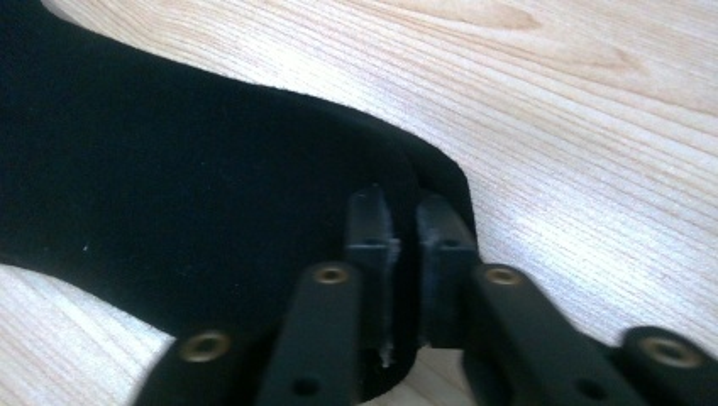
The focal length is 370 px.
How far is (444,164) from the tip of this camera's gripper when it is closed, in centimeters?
2.5

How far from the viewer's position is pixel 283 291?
91mm

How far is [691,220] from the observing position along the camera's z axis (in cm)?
11.1

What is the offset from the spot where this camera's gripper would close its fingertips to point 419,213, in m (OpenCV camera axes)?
(0.006, -0.004, -0.024)

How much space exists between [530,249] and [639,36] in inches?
3.60

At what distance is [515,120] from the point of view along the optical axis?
125mm

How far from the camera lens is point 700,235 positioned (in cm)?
11.0

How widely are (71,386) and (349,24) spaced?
0.503 feet

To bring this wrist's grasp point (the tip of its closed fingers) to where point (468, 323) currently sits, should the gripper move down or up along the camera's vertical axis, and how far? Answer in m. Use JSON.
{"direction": "down", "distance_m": 0.017}

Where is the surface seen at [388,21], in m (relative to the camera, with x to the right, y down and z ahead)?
(0.012, -0.070, 0.142)

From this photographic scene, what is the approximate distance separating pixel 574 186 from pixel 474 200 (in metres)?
0.033

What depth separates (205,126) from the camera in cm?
11.1

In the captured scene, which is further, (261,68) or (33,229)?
(261,68)

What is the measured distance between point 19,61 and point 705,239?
0.234 m

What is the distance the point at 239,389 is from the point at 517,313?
4.5cm

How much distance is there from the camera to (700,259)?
108 millimetres

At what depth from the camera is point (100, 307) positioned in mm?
111

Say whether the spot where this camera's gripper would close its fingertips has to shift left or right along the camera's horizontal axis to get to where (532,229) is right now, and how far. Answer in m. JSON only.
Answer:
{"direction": "right", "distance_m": 0.045}

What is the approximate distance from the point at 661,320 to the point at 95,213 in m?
0.161

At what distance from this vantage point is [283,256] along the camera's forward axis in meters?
0.094

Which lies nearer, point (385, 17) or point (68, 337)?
point (68, 337)

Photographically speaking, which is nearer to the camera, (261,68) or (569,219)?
(569,219)

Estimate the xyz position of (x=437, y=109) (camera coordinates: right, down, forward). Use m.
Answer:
(0.028, -0.033, 0.129)

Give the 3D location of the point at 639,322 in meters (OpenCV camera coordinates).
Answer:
(0.080, 0.034, 0.104)

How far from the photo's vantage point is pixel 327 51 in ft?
0.458
